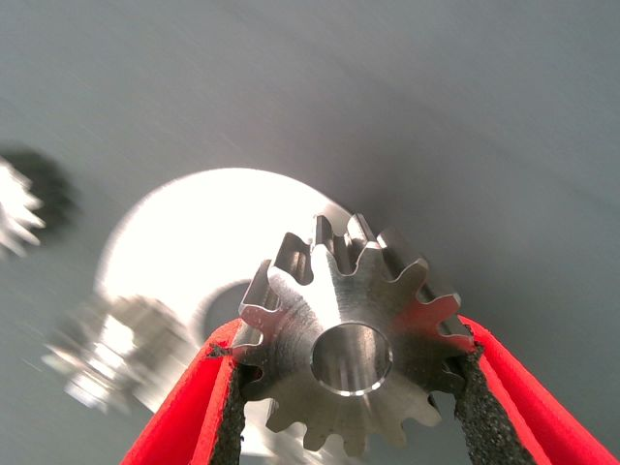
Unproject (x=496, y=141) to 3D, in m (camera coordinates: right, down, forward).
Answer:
(0.079, -0.037, 0.162)

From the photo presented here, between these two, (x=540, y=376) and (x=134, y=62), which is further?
(x=540, y=376)

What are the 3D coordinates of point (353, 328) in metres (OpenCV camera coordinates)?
(0.008, 0.021, 0.076)

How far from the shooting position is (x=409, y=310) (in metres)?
0.072

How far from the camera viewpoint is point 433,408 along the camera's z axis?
3.10 inches

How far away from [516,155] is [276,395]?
0.480ft

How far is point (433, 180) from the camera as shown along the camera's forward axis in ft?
0.541

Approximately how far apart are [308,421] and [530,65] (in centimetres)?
16.5

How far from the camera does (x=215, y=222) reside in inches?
6.35

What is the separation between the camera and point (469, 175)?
6.48 inches

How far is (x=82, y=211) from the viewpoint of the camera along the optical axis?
166 mm

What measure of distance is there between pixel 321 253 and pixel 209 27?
127mm

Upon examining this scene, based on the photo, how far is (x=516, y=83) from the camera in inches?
6.24

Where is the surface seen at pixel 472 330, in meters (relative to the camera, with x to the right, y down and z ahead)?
(0.034, 0.022, 0.080)

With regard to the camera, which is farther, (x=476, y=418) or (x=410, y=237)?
(x=410, y=237)

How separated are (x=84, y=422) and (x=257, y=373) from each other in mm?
164

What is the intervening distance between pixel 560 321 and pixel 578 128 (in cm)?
9.2

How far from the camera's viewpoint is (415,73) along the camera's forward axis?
0.155 metres

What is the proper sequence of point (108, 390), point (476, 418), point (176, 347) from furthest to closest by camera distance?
1. point (176, 347)
2. point (108, 390)
3. point (476, 418)

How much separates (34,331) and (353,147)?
0.576 feet

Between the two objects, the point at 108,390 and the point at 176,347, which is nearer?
the point at 108,390

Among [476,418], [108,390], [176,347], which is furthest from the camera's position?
[176,347]

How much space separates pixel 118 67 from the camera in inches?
6.07
